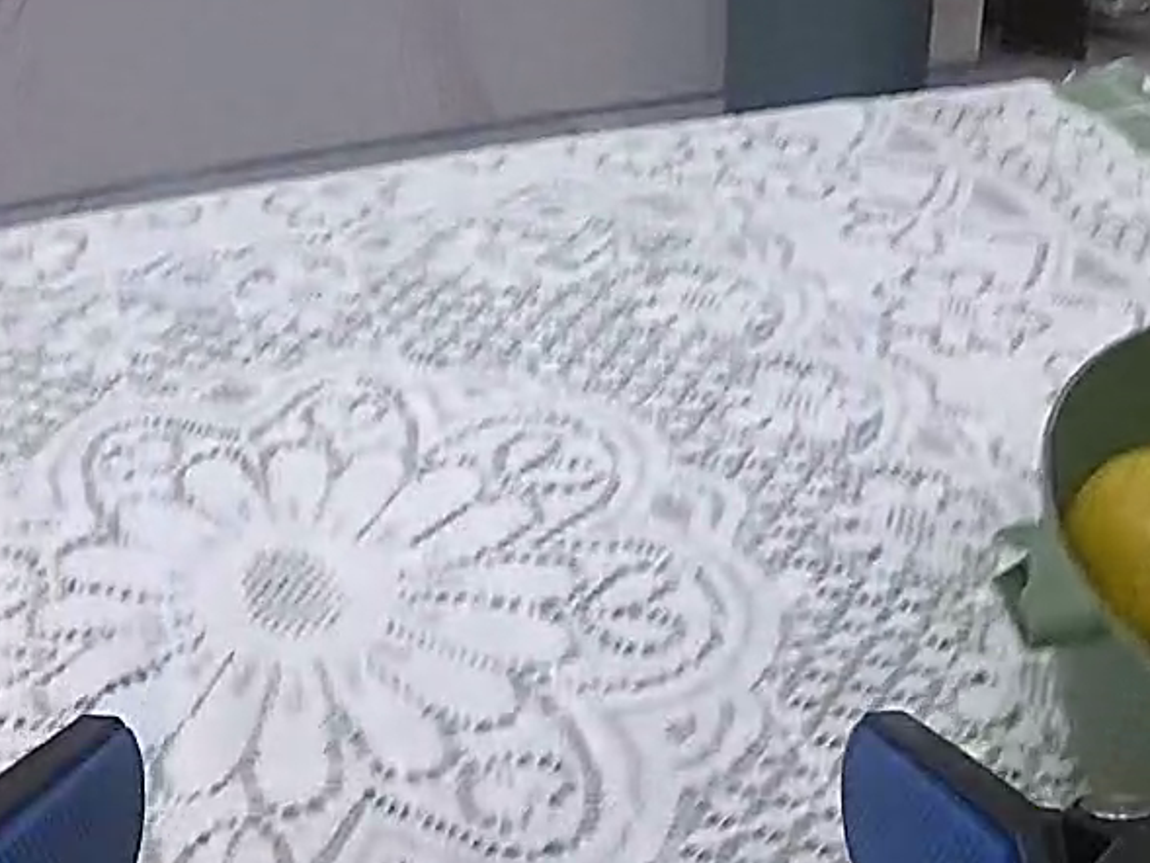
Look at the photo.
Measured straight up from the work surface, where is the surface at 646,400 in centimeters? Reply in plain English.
It's 0.0cm up.
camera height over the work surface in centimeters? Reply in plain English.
The camera is at 25.5cm.
